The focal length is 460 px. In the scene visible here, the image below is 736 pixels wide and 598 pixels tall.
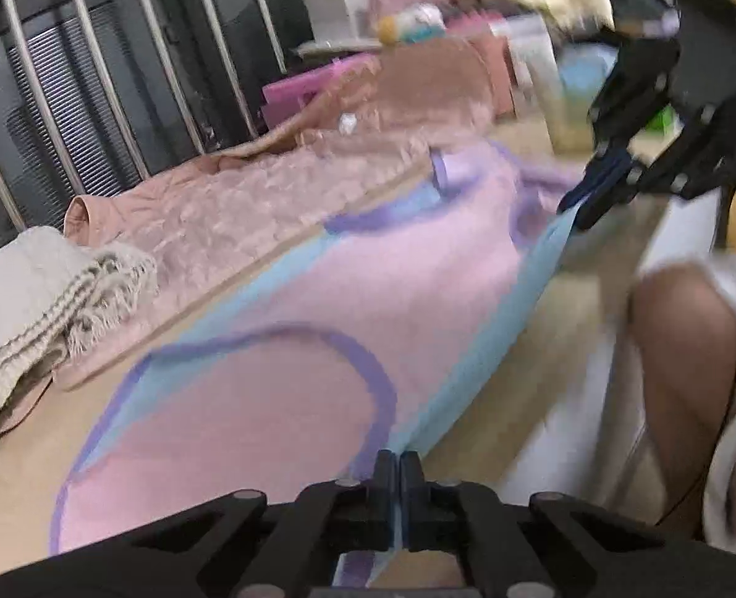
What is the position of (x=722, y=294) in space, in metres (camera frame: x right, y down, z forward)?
(0.339, -0.014, 0.349)

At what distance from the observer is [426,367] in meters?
0.247

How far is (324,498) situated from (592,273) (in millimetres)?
269

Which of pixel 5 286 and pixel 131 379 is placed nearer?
pixel 131 379

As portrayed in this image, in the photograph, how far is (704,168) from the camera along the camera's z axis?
0.631 ft

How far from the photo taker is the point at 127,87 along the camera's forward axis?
0.781 meters

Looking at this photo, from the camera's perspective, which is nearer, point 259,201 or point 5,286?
point 5,286

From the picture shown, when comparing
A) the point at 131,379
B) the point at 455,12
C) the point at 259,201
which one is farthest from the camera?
the point at 455,12

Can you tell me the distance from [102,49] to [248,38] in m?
0.341

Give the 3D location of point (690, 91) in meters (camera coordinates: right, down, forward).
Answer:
(0.187, -0.131, 0.206)

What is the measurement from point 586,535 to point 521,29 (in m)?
0.733

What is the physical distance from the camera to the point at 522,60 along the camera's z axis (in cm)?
60.0

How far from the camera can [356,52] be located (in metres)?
0.847

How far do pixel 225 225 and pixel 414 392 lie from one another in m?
0.403

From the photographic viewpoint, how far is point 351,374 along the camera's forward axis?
10.32 inches

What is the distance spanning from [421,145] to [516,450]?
44.2 centimetres

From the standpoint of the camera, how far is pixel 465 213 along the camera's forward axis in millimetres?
390

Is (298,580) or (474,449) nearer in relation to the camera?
(298,580)

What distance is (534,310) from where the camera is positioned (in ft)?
0.873

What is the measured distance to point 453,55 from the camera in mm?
606

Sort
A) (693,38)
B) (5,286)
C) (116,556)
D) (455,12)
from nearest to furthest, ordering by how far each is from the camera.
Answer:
(116,556) → (693,38) → (5,286) → (455,12)

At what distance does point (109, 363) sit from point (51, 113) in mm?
588

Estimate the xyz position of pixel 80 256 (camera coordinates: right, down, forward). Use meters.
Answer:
(-0.308, -0.053, 0.426)
